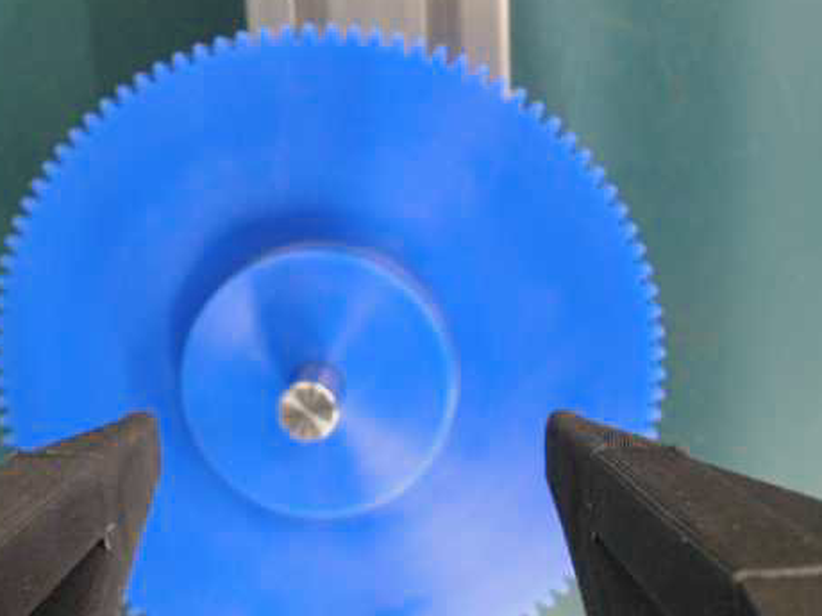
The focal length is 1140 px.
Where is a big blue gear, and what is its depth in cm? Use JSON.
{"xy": [326, 374], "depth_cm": 25.1}
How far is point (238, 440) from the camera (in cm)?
26.4
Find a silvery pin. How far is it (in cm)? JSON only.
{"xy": [310, 404], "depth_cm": 24.3}
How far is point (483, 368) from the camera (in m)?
0.265
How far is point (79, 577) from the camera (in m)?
0.141
